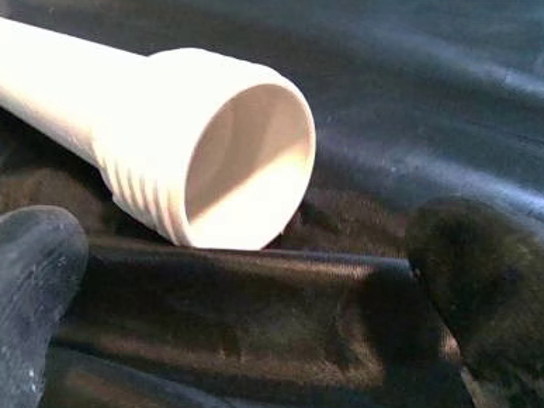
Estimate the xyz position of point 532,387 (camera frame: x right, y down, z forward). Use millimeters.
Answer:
(32, 23, 76)

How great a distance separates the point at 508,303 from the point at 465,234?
1.1 centimetres

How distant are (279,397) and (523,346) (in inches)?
1.76

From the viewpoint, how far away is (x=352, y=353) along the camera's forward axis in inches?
4.22

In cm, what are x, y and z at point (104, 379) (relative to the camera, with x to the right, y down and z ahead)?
(-3.4, 3.5, 11.3)

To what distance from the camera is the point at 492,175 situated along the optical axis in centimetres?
14.0

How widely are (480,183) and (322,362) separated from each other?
6.1 centimetres

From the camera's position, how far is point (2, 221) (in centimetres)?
7.9

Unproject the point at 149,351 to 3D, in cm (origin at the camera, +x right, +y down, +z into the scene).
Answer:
(-2.6, 3.1, 11.9)

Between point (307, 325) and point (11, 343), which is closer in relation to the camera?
point (11, 343)

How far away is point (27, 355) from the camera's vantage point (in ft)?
0.238

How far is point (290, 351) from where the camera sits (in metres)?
0.108

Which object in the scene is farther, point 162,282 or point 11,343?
point 162,282

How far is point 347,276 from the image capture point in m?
0.113

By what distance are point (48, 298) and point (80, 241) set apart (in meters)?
0.014

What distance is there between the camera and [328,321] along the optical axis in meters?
0.109

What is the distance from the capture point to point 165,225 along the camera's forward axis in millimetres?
121

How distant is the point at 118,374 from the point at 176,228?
0.032 m

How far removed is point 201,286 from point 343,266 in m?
0.030

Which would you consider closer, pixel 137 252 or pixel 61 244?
pixel 61 244

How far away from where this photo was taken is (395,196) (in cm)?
13.8
